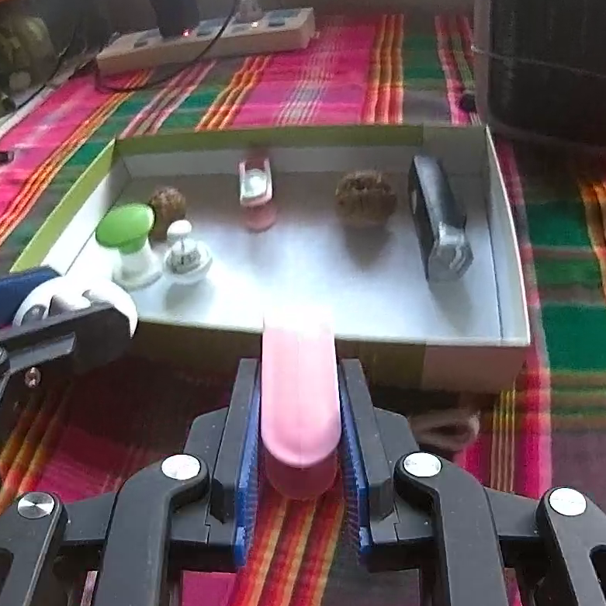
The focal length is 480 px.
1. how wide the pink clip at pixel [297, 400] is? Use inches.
The breadth of the pink clip at pixel [297, 400] is about 0.7 in.
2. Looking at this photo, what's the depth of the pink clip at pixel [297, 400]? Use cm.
The depth of the pink clip at pixel [297, 400] is 10.3 cm.
